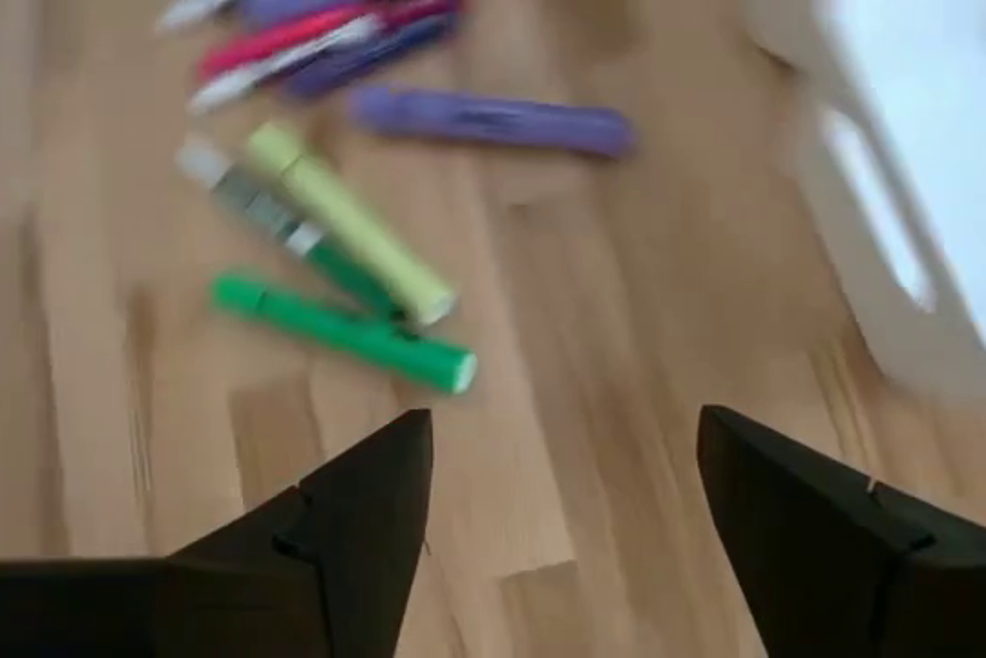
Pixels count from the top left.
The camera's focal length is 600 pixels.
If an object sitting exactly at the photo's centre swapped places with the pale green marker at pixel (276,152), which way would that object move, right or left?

Left

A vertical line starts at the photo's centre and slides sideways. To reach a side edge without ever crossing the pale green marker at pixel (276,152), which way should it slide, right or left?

Right

